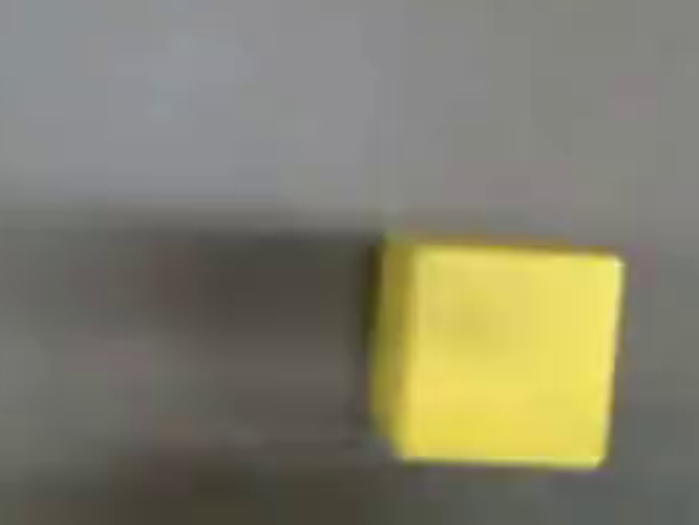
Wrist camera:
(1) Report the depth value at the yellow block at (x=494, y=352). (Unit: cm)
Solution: 23.3 cm.
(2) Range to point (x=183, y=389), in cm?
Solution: 27.1 cm.
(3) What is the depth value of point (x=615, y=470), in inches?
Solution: 11.4 in.
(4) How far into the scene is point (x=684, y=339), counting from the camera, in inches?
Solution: 11.4 in.
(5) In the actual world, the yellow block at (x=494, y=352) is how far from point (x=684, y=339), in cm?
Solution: 8.2 cm.
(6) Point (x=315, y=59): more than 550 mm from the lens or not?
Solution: No.
